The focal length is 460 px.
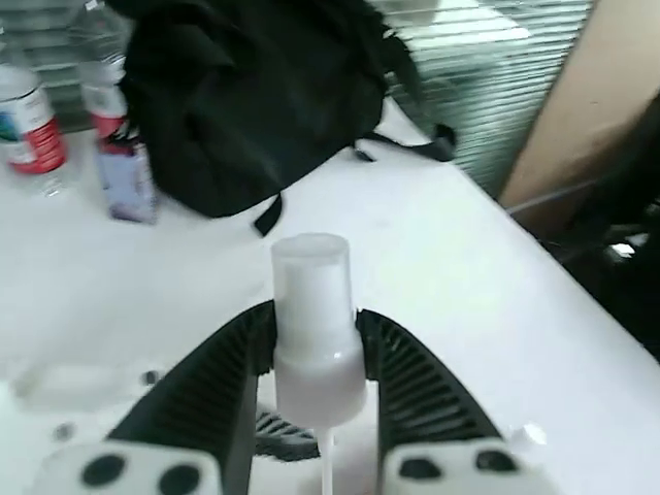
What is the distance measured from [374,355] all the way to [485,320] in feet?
1.327

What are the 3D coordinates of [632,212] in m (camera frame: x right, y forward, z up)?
(1.083, 1.729, 0.130)

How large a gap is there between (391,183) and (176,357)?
34.9cm

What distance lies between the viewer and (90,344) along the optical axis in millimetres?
420

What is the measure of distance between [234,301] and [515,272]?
0.322 meters

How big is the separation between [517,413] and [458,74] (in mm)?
688

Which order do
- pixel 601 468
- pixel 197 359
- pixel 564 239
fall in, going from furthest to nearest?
pixel 564 239 > pixel 601 468 > pixel 197 359

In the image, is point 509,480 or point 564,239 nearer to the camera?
point 509,480

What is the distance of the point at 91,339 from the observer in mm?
423

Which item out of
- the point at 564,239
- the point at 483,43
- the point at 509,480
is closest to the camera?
the point at 509,480

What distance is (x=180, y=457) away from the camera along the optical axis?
73 mm

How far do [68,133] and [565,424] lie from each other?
664 mm

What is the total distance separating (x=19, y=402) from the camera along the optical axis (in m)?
0.378

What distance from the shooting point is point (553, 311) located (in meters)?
0.515

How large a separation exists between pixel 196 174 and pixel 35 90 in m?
0.172

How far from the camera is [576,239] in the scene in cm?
170.1

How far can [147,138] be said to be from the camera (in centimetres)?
47.7

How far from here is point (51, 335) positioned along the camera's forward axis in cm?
42.1

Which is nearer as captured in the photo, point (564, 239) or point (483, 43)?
point (483, 43)

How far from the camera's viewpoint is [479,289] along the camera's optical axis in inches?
20.60

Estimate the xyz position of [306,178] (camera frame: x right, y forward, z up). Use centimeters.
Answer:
(-4.4, 60.6, 9.0)

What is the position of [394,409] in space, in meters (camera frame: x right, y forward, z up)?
(0.011, 0.091, -0.032)

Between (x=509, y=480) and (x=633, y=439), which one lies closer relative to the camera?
(x=509, y=480)
